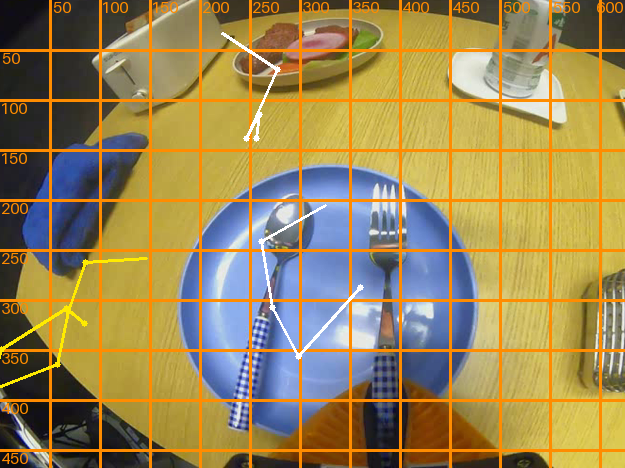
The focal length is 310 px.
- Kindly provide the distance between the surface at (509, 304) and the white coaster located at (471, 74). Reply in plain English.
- My estimate is 29.6 cm.
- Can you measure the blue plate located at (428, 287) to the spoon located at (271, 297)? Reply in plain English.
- They're about 10.7 cm apart.
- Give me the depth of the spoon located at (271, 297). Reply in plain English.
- The camera is 20.8 cm from the spoon located at (271, 297).
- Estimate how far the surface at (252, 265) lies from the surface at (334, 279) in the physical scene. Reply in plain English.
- 6.4 cm or so.
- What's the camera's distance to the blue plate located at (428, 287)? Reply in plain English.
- It's 18.9 cm away.
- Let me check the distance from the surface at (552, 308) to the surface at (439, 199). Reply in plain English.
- Straight line: 13.1 cm.
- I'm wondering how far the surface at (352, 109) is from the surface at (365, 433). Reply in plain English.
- About 30.8 cm apart.
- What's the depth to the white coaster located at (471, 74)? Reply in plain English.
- Depth: 27.9 cm.
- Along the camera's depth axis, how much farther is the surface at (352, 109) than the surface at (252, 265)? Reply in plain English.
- That's about 6.3 cm.
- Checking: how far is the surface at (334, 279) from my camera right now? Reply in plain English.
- Roughly 21.3 cm.
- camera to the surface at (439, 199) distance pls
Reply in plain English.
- Around 22.4 cm.
